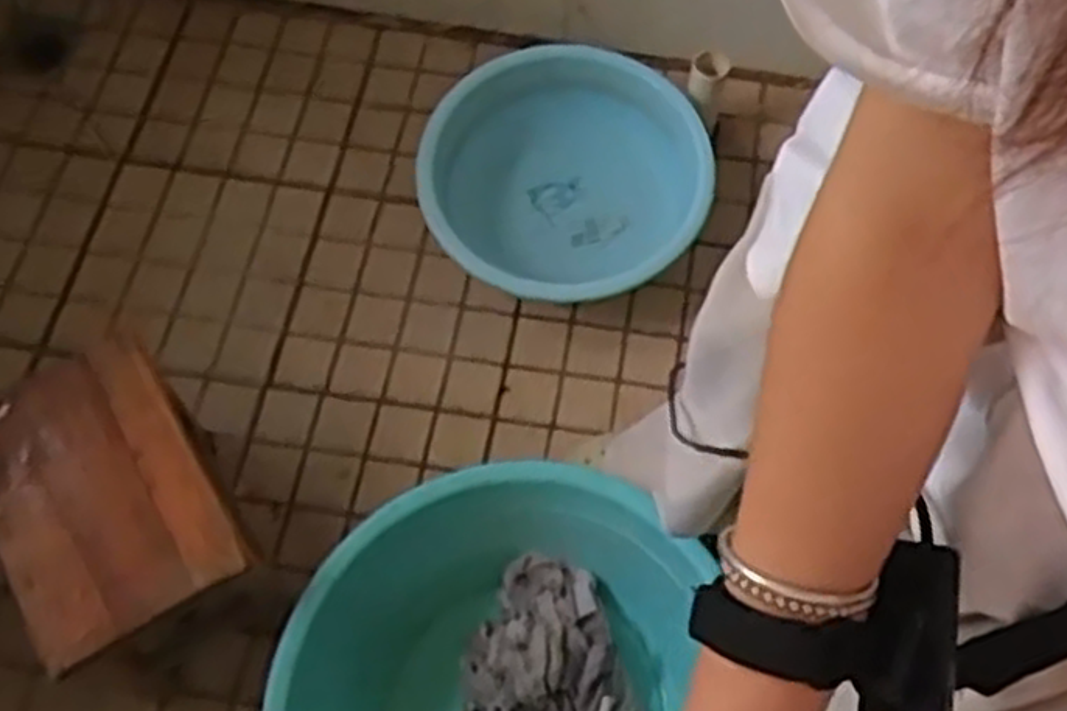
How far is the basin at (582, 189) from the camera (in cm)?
145.6
